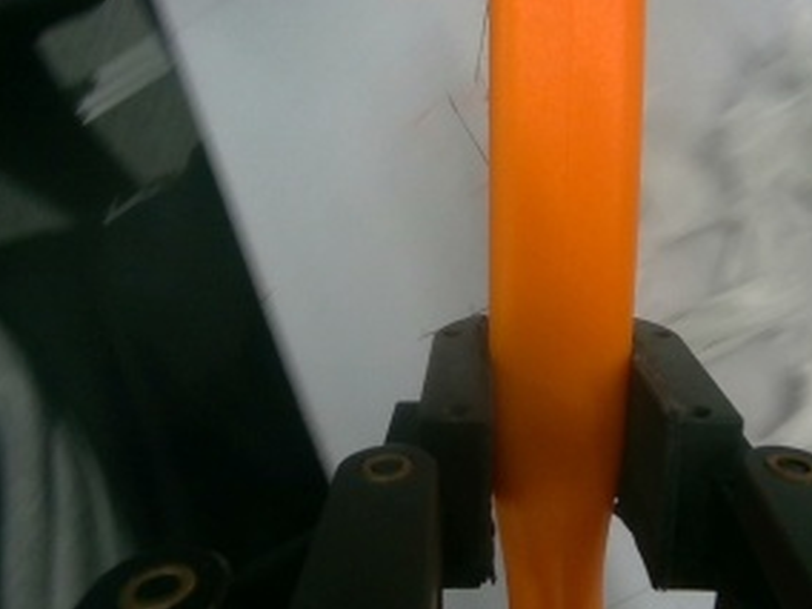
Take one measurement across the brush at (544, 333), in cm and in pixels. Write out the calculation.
True span: about 2.0 cm
Endpoints: (490, 333), (630, 334)
Span in pixels = sqrt((630 - 490)^2 + (334 - 333)^2) = 140 px
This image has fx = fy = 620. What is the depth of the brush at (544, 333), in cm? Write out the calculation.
Depth = focal length * true span / span in pixels = 620 * 2.0 / 140 = 8.9 cm
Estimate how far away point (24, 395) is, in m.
0.307
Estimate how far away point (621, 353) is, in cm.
9.1
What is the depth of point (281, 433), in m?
0.287
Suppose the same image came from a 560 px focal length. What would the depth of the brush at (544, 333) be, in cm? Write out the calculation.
Depth = focal length * true span / span in pixels = 560 * 2.0 / 140 = 8.0 cm
